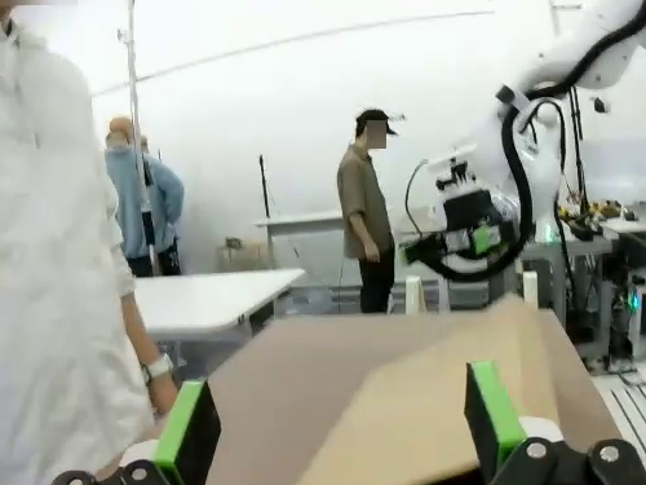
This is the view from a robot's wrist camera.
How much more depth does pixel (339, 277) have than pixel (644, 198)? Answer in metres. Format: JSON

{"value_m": 2.3}

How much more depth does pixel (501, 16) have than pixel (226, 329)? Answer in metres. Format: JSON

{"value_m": 2.6}

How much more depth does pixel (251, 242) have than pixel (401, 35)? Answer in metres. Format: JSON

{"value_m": 0.7}

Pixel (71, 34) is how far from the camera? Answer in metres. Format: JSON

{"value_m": 4.4}

